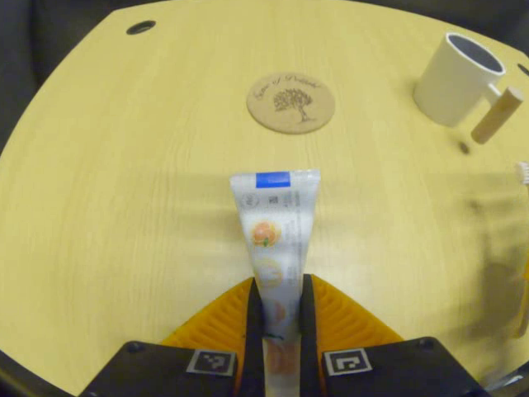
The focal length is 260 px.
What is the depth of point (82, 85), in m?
0.288
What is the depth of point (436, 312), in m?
0.166
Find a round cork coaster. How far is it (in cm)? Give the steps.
Position in the image: (290, 97)
Endpoints: (247, 102), (334, 102)
Span in pixels = 334 - 247 = 87 px
True span ≈ 9.6 cm
Depth = focal length · true span / span in pixels = 260 · 9.6 / 87 = 28.7 cm
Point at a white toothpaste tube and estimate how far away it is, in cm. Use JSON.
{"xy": [276, 195], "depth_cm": 10.9}
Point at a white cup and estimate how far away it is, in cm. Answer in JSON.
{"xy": [463, 73], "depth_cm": 20.7}
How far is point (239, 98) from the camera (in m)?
0.279
